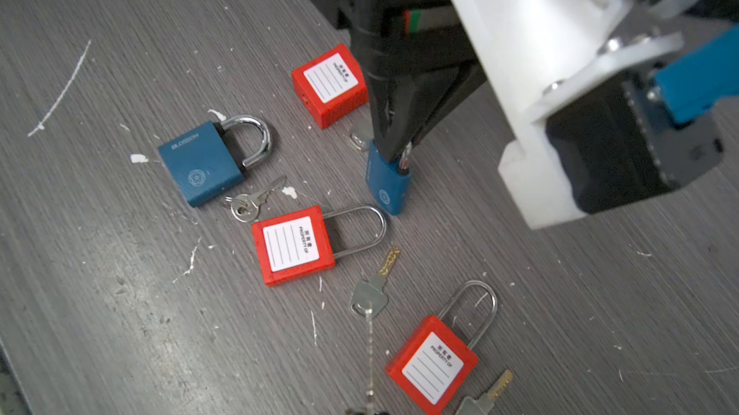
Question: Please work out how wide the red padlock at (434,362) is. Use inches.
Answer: 1.6

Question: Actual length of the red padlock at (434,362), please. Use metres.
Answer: 0.092

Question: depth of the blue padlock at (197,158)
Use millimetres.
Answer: 222

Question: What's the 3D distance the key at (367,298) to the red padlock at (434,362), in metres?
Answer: 0.057

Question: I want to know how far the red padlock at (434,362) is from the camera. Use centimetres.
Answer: 20.6

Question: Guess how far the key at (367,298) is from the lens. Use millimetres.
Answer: 227

